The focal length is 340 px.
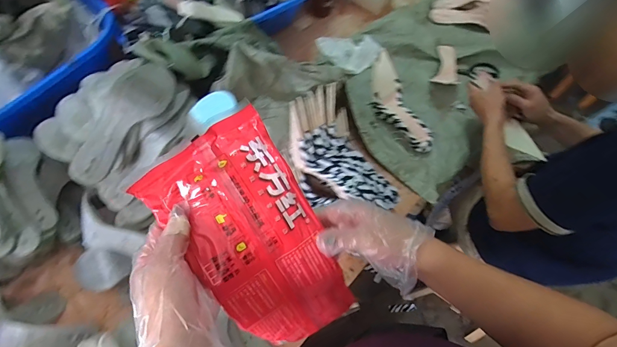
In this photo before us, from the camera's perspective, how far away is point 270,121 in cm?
75.6

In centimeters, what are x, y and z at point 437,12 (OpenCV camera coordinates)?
(43.8, -54.4, 113.9)

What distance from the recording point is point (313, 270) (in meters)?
0.392

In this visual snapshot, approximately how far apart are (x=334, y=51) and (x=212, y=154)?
79.9 cm

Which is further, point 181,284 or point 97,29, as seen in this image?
point 97,29

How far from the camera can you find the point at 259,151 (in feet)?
1.128

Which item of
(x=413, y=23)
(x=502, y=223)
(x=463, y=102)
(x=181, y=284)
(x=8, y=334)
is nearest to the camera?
(x=181, y=284)

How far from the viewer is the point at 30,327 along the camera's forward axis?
0.587 metres

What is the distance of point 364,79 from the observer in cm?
97.0

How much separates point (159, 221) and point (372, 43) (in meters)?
0.850

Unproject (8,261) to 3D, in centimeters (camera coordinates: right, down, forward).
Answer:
(-55.0, 16.1, 61.6)

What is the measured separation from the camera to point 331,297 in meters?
0.438

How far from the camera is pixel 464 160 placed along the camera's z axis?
881 mm

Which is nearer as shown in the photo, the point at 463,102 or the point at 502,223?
the point at 502,223

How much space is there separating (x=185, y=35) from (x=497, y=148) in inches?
30.37

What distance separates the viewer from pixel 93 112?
0.602 m

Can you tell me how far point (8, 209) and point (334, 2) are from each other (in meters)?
1.042

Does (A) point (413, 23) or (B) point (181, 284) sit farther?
(A) point (413, 23)

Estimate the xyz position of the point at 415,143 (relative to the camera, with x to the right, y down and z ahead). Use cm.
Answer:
(27.7, -7.7, 87.2)

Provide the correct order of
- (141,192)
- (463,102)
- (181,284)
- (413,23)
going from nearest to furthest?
(181,284) < (141,192) < (463,102) < (413,23)

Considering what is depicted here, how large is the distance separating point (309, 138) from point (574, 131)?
683 mm

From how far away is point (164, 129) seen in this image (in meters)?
0.620

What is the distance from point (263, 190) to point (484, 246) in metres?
0.782
